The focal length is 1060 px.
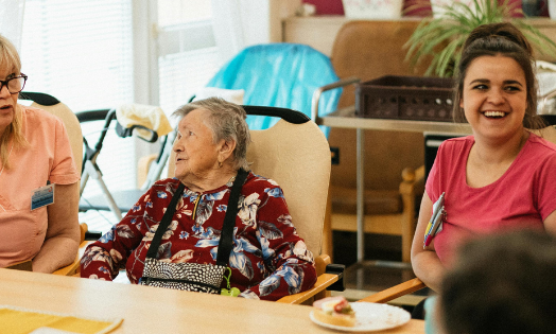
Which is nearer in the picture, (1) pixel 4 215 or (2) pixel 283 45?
(1) pixel 4 215

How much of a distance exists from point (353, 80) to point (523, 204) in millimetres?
2187

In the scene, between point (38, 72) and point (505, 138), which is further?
point (38, 72)

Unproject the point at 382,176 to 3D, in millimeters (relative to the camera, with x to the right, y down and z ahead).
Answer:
(494, 45, 5045)

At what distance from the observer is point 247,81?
4.70 meters

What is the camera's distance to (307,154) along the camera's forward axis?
2920 mm

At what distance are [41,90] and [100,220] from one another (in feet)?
2.43

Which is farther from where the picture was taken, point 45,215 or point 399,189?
point 399,189

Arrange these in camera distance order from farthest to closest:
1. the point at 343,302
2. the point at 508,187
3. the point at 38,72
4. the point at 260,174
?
the point at 38,72 > the point at 260,174 > the point at 508,187 > the point at 343,302

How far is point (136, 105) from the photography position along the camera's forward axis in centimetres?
362

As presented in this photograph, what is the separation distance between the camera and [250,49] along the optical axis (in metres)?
4.71

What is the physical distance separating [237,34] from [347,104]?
2.06ft

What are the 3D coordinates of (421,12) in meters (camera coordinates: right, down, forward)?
(0.70, -0.75, 5.17)

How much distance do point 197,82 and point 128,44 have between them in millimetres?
632

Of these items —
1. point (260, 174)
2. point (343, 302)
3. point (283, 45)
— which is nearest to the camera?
point (343, 302)

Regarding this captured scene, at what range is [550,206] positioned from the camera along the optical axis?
2391mm

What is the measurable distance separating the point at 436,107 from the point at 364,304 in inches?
78.9

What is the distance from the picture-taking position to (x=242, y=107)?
2955 mm

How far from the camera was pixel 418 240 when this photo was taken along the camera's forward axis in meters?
2.66

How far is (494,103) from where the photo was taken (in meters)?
2.46

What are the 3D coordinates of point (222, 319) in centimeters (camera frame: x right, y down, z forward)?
(-11, 30, 207)

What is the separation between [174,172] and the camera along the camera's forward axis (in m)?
2.96

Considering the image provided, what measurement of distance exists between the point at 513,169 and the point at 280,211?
0.61 m
